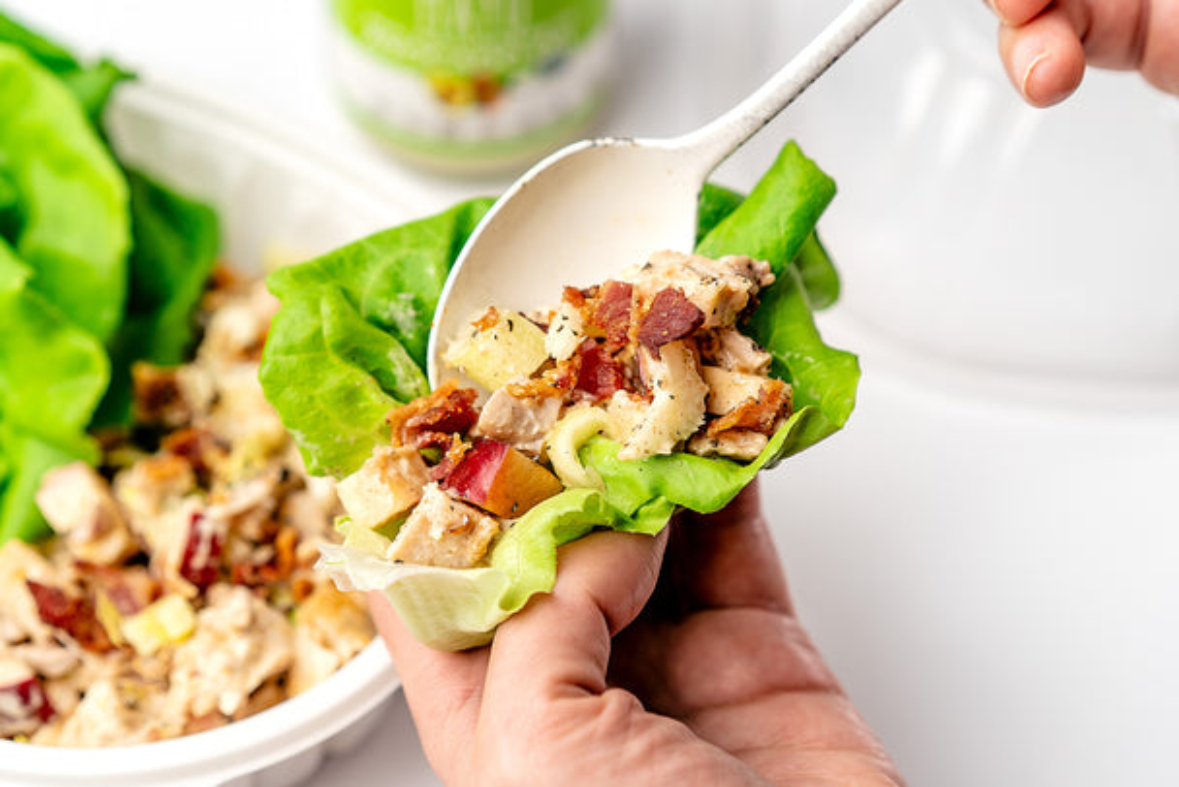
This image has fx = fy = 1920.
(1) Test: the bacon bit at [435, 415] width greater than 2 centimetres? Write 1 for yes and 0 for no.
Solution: 0
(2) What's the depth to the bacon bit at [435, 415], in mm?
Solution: The z-distance from the camera to the bacon bit at [435, 415] is 346 millimetres.
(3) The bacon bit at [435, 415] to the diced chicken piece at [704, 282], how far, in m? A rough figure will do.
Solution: The diced chicken piece at [704, 282] lies at a distance from the bacon bit at [435, 415] of about 0.05 metres.
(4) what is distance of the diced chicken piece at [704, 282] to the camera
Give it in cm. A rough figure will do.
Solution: Measured from the camera, the diced chicken piece at [704, 282] is 33 centimetres away.
